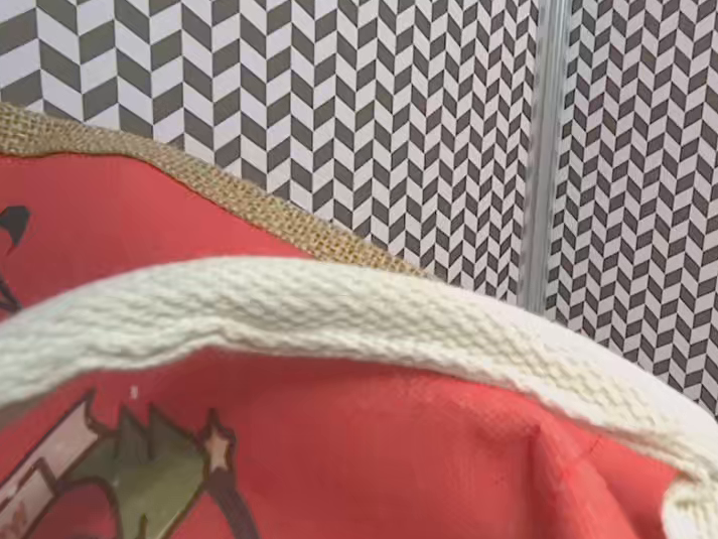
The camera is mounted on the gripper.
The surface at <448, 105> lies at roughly 0.82 metres from the camera.
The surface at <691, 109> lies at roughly 0.75 metres from the camera.
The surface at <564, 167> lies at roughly 0.91 metres from the camera.
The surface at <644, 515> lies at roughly 0.08 metres from the camera.
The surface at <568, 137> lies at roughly 0.90 metres from the camera.
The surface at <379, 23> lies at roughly 0.74 metres from the camera.
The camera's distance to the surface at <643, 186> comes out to 0.82 metres.
